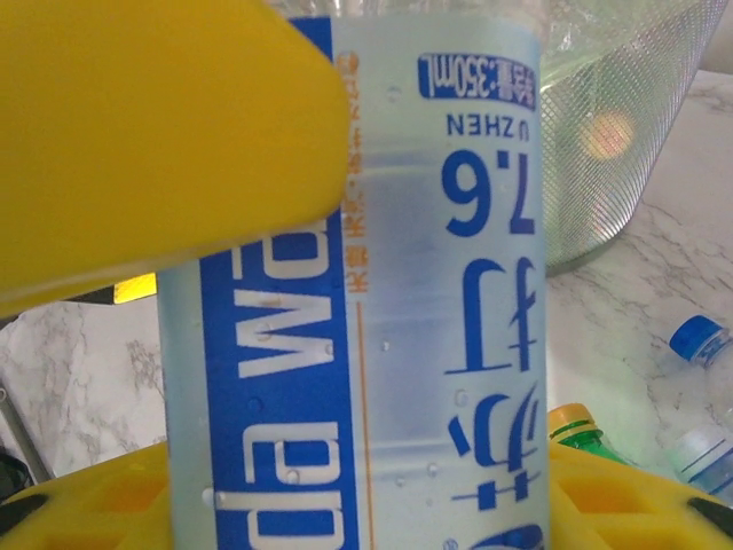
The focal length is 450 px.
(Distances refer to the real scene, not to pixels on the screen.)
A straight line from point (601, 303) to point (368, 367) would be 35.0 cm long.
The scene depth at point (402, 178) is 5.5 cm.
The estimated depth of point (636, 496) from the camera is 6.5 cm.
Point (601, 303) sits 35.1 cm from the camera.
